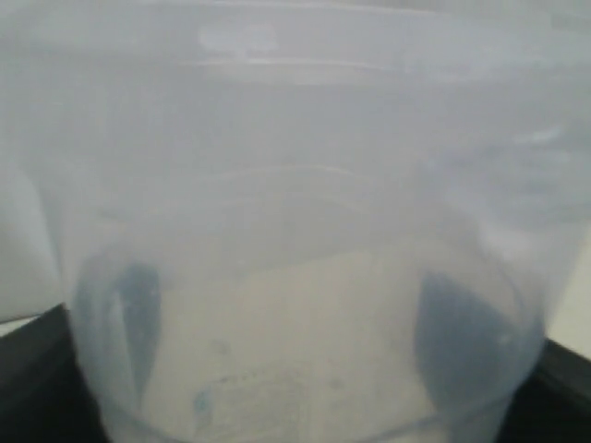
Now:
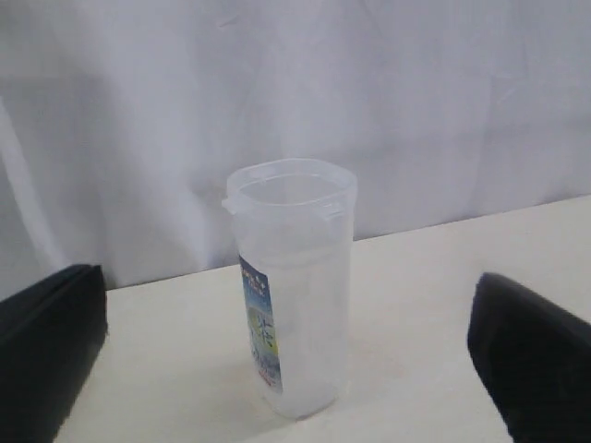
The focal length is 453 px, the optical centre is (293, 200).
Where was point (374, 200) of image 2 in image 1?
[373, 191]
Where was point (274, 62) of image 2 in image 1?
out of view
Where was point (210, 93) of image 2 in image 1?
out of view
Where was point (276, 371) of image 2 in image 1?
out of view
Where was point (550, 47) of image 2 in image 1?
out of view
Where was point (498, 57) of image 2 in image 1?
out of view
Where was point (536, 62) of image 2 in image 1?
out of view
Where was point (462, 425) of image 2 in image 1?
out of view
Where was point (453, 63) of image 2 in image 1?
out of view
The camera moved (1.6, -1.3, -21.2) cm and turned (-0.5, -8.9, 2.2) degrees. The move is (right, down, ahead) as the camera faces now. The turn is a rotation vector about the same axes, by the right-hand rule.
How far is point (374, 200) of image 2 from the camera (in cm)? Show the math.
Match in image 1: (373, 191)
Lens distortion: small
Corrected for the turn = (373, 191) rotated by (0.5, 8.9, -2.2) degrees = (448, 182)
Disparity in x = 448 - 374 = 74 px
Pixels from centre = 448 - 293 = 155 px
Depth = (focal length * move right - pixels from centre * move ahead) / disparity = (453 * 1.6 - 155 * (-21.2)) / 74 = (724.8 - (-3286)) / 74 = 4010.8 / 74 = 54.2 cm
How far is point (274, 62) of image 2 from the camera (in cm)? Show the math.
Match in image 1: out of view, so can't triangulate
Depth: about 44.1 cm
